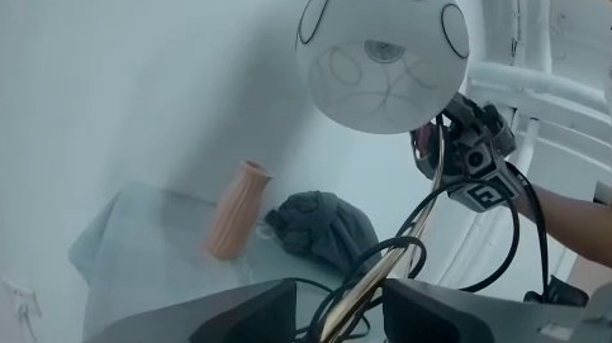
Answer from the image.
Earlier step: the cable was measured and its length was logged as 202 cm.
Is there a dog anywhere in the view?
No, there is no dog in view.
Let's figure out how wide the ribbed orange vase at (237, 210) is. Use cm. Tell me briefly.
roughly 4.8 centimetres
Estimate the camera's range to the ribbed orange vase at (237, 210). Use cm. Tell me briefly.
20.6 centimetres or so.
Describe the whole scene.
The camera looks past dark gripper fingers at a shiny gold-coloured pole with a black cable looped around it and a white globe-like shade at its end. A ribbed terracotta-coloured vase and a dark, crumpled fabric item sit on a pale covered surface against a white wall. On the right, a person's arm reaches in beside a device bearing a black-and-white square marker.
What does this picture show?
It shows a gripper's view of a lamp with a round white shade and a metallic stem, with another hand-held device and a covered surface with a few items on it nearby.
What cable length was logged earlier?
202 cm
